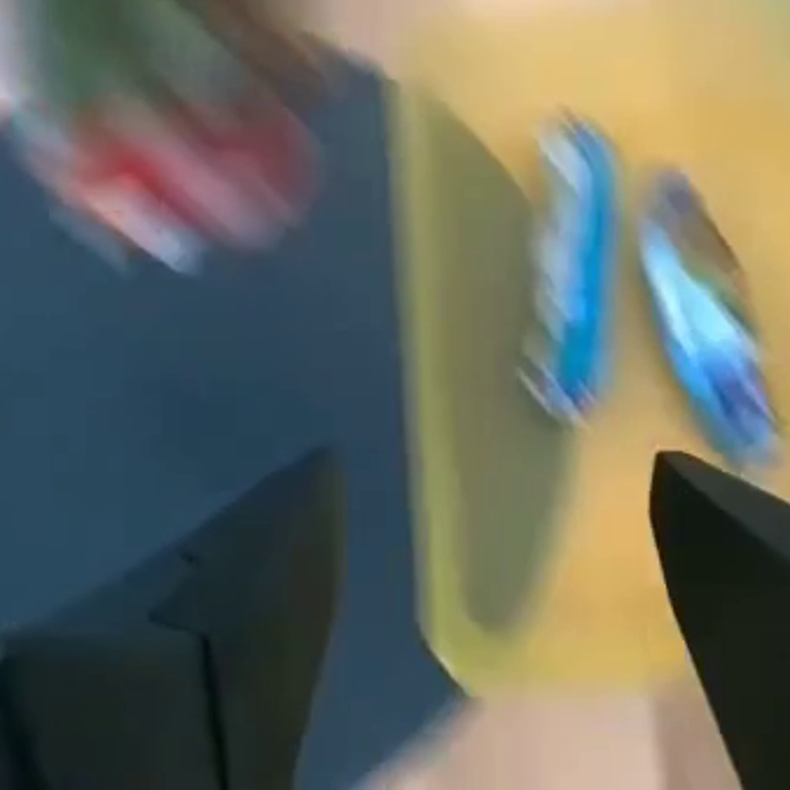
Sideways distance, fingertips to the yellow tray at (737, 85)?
Right 130 millimetres.

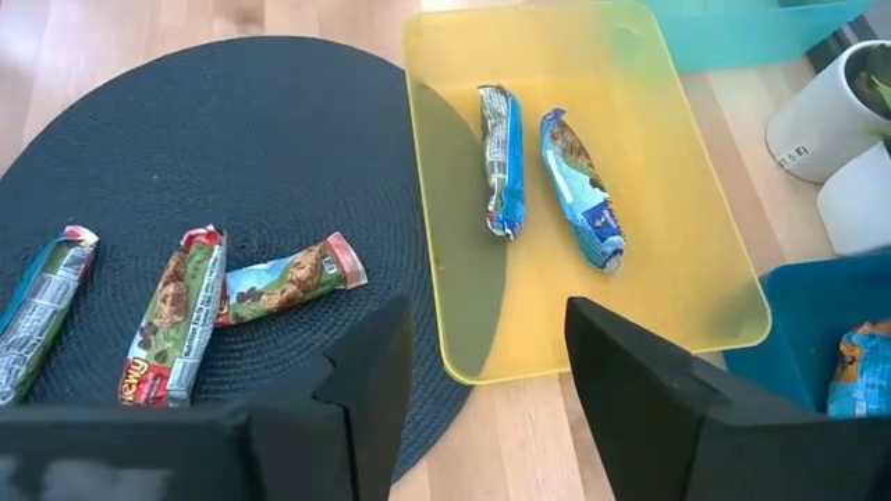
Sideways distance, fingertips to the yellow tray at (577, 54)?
Right 93 millimetres.

